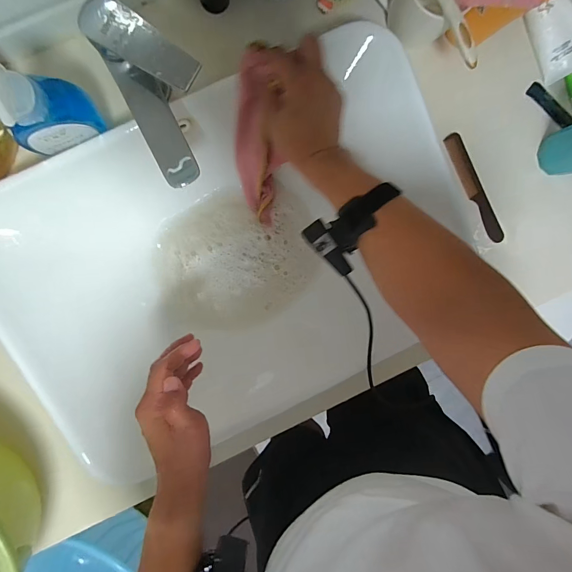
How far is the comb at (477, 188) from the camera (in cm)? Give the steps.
Edges: (449, 134), (497, 243)
Real size ≈ 17.6 cm
Apparent size = √((497 - 449)² + (243 - 134)²) = 119 px
Focal length ≈ 350 px
Depth = focal length · real size / apparent size = 350 · 17.6 / 119 = 51.8 cm
